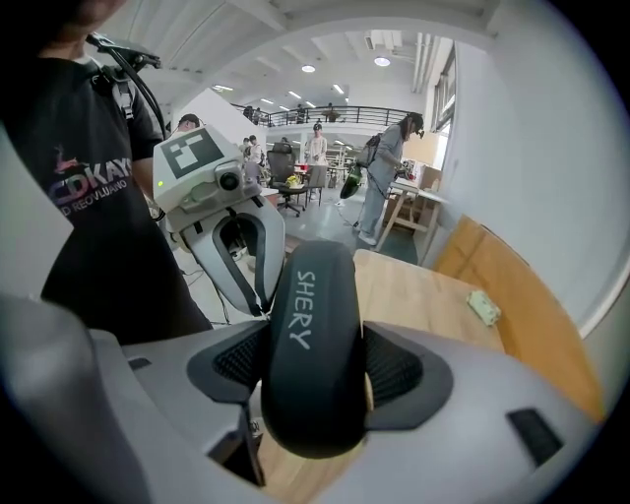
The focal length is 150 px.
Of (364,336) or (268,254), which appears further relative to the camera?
(268,254)

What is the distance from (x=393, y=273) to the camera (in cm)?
62.1

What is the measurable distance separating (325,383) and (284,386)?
0.02m

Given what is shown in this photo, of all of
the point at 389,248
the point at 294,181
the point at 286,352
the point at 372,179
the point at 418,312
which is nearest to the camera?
the point at 286,352

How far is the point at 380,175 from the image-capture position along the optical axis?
1.29 metres

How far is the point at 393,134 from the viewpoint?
1.10 meters

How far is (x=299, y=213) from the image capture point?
7.732ft

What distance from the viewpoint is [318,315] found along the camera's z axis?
93 mm

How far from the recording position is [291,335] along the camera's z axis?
0.283 ft

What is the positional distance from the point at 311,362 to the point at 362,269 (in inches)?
23.30

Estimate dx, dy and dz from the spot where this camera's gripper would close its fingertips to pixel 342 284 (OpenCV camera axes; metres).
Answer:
(0.027, -0.027, 0.001)

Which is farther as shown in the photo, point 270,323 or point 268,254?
point 268,254

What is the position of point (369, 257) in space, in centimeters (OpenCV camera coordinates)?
(27.0, 4.0, 71.1)

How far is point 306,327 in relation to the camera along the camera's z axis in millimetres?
88

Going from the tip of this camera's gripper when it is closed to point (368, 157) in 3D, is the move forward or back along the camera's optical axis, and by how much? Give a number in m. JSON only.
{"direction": "forward", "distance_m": 1.154}

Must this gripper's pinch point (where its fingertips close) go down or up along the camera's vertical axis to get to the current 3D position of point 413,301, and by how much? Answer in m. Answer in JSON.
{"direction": "down", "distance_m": 0.144}

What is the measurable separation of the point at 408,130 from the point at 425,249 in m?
1.21

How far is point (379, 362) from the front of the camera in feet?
0.25

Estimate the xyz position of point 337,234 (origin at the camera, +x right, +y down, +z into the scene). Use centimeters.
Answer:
(29.6, -19.9, 198.8)

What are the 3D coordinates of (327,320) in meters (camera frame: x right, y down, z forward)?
(0.008, 0.047, 0.092)

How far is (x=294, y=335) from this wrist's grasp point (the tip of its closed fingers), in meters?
0.02

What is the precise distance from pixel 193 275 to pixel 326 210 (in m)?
2.33

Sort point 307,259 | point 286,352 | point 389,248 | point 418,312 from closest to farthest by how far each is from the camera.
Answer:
1. point 286,352
2. point 307,259
3. point 418,312
4. point 389,248

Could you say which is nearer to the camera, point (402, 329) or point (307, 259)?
point (402, 329)

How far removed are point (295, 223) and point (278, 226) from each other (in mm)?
2093

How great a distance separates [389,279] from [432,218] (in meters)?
1.04

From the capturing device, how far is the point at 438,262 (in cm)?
113.8
